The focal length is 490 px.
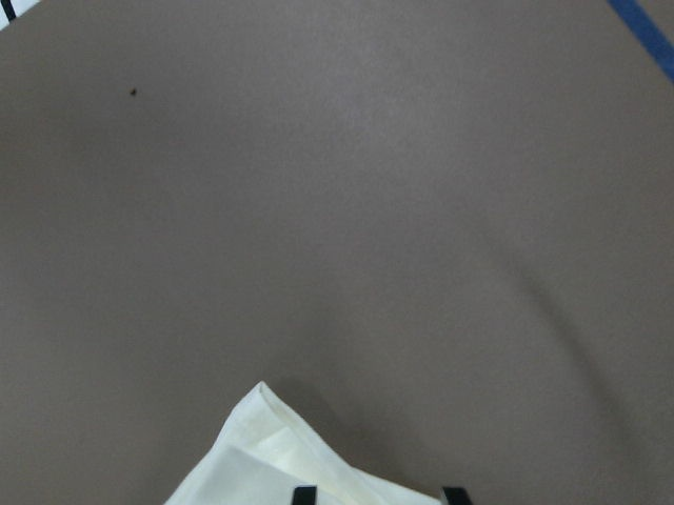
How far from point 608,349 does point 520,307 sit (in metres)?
0.040

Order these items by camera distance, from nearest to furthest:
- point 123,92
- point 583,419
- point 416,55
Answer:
point 583,419, point 416,55, point 123,92

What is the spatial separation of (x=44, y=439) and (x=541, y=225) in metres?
0.262

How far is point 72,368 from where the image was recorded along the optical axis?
0.804 ft

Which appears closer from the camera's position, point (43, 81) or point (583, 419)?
point (583, 419)

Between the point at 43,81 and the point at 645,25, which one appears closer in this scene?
the point at 645,25

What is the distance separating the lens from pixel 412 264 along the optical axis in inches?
8.85

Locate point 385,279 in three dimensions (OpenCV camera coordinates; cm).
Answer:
(2.2, 1.3, 22.6)

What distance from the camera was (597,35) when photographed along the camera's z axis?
222 millimetres

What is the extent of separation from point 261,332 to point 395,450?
3.20 inches

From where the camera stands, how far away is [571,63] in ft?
0.731

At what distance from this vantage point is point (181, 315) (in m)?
0.239

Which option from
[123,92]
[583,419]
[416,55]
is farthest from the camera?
[123,92]

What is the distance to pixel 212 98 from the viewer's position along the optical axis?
24.7cm

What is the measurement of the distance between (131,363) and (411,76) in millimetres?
196

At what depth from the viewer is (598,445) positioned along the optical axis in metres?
0.206

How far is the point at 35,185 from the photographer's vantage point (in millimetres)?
258

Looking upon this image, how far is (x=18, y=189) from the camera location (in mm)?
259

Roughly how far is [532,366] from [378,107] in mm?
138

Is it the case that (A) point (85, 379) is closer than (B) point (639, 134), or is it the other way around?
(B) point (639, 134)

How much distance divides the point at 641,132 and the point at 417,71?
0.341ft

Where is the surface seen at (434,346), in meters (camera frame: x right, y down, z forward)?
(0.043, 0.043, 0.220)

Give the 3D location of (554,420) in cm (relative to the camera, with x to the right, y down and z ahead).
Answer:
(9.3, 7.3, 21.0)
